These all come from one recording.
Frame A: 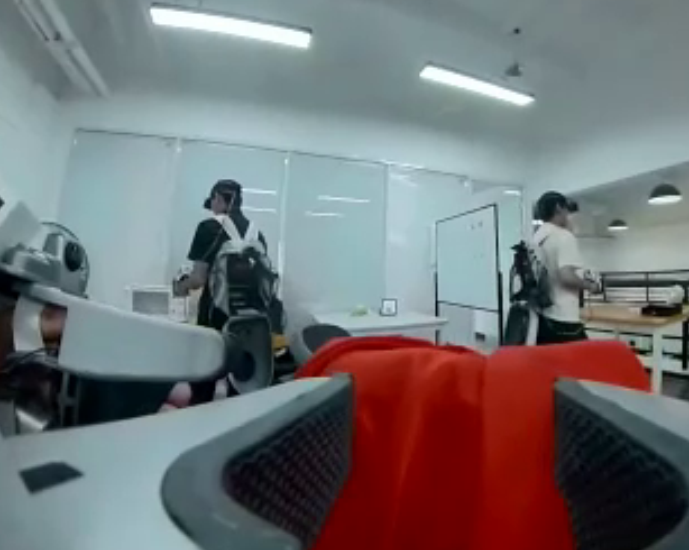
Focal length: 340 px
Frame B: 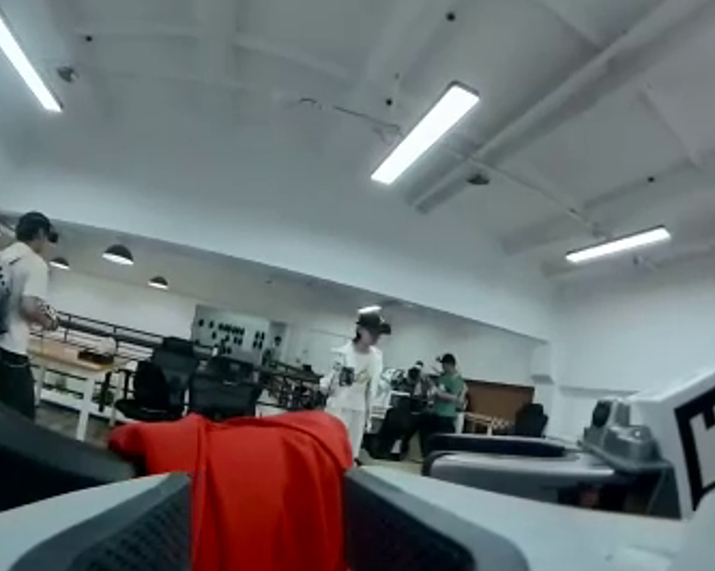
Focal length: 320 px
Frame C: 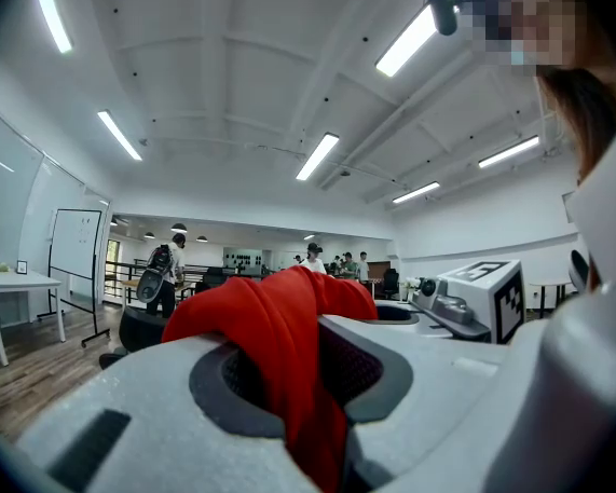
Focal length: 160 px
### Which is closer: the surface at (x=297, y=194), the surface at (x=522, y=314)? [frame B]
the surface at (x=297, y=194)

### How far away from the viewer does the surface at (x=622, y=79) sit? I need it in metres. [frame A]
2.66 metres

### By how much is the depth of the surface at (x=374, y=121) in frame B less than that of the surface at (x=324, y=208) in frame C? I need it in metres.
2.23 metres

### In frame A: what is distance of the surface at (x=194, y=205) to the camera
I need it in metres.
3.48 metres

